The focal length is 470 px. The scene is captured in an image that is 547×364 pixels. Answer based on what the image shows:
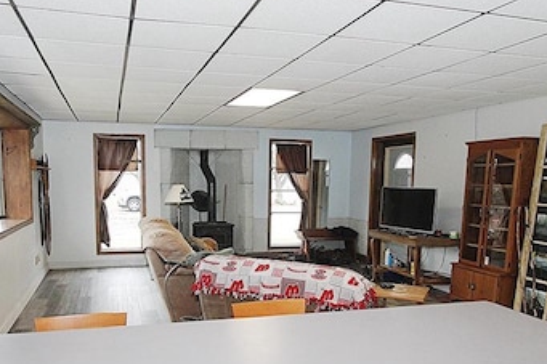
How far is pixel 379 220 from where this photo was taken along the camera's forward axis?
7.40 metres

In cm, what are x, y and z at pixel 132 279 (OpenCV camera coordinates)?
(-199, 138, 634)

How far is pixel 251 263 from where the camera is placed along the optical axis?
12.3 feet

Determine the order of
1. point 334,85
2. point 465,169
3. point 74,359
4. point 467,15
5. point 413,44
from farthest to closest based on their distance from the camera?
point 465,169 → point 334,85 → point 413,44 → point 467,15 → point 74,359

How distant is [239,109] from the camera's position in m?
5.91

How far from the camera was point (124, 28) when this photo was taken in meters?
2.70

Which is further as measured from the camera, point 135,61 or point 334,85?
point 334,85

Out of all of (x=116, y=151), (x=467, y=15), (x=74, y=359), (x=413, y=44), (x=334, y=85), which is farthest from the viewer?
(x=116, y=151)

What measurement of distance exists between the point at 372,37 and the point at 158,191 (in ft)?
17.1

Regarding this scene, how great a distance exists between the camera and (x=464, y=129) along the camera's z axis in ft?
20.1

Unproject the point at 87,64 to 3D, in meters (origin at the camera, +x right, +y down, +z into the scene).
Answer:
(-1.39, -0.86, 3.52)

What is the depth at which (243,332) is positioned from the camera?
1.61m

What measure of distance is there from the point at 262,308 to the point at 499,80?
3.24m

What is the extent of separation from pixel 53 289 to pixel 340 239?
4714 millimetres

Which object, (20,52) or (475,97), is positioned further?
(475,97)

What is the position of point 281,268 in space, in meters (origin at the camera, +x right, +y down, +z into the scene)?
(0.05, 0.69, 3.65)

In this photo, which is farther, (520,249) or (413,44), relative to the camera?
(520,249)

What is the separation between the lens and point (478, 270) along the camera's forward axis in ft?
17.1

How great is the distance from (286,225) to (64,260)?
12.7ft

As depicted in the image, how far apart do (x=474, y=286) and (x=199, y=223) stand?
4262 millimetres

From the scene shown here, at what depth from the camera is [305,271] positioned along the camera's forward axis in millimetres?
3583

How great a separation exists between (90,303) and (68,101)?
229 centimetres

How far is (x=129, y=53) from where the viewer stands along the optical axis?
3240 mm
